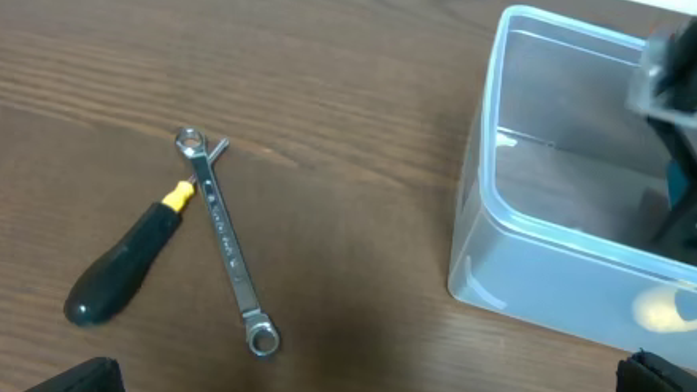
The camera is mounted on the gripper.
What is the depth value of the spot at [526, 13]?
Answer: 32.2 centimetres.
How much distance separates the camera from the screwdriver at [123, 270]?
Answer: 27.5 centimetres.
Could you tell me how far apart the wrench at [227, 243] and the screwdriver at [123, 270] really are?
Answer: 5.8 centimetres.
